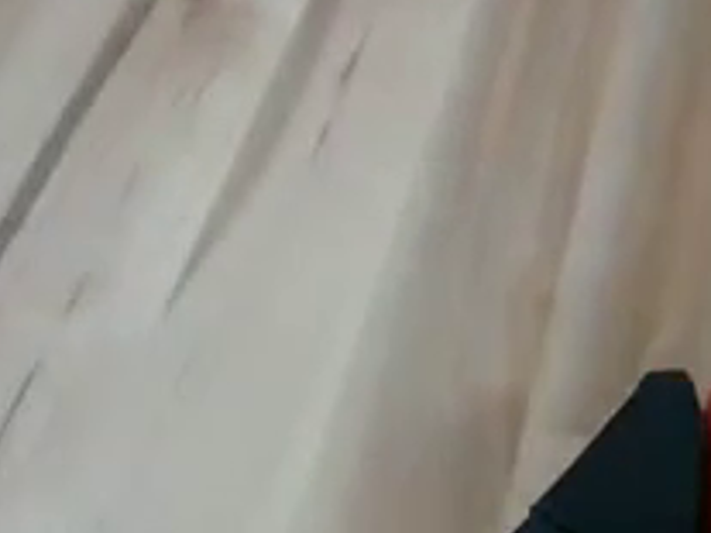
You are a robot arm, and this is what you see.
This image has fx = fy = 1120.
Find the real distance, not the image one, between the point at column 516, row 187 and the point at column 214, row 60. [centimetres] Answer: 8.7 centimetres
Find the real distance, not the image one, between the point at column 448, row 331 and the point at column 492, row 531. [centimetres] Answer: 5.0 centimetres
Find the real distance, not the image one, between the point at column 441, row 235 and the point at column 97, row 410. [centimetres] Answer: 9.0 centimetres
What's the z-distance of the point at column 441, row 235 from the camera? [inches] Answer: 11.2 inches
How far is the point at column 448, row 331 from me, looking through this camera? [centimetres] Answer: 27.2 centimetres
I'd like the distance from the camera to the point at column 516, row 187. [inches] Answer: 11.6 inches
